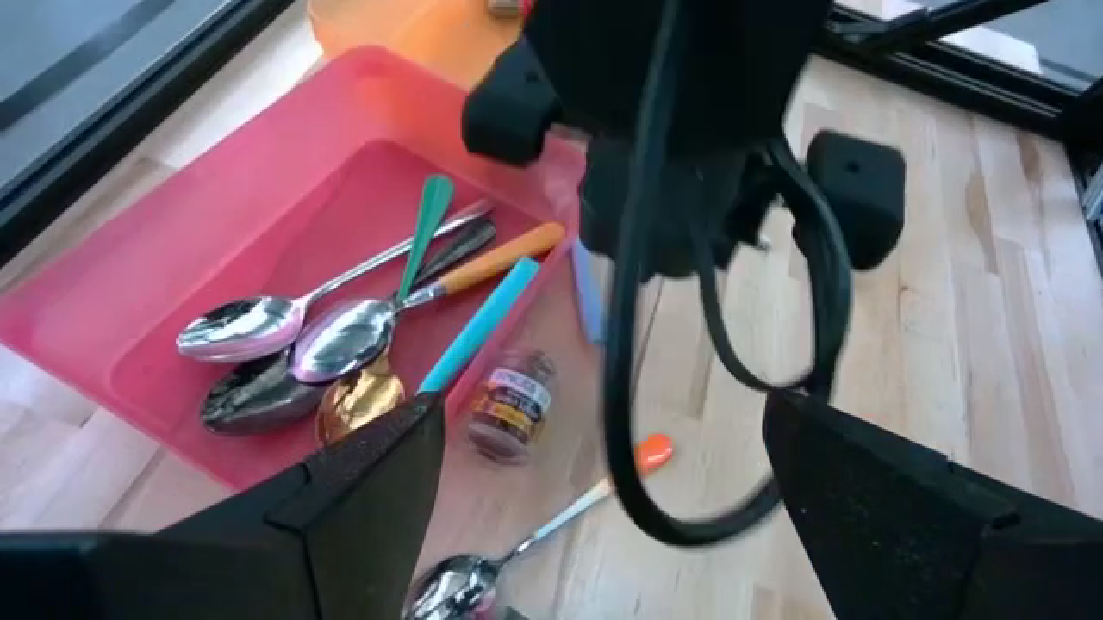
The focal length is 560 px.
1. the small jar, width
Something like 35 millimetres.
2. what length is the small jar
Around 61 millimetres long.
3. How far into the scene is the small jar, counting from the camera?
The depth is 281 millimetres.
